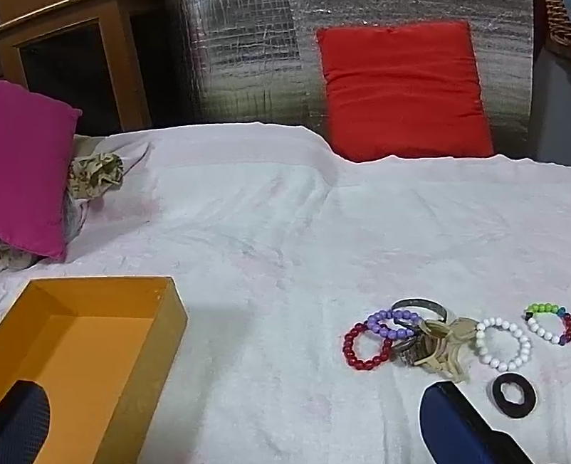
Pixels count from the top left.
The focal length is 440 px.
Which of pixel <202, 254> and pixel <363, 336> is the camera farther from? Answer: I'd go with pixel <202, 254>.
Does the camera see pixel <226, 17> from a shorter distance than pixel <35, 298>? Reply YES or NO. Answer: NO.
Of pixel <64, 43> and pixel <305, 191>, which one is farther from the camera? Answer: Pixel <64, 43> is farther.
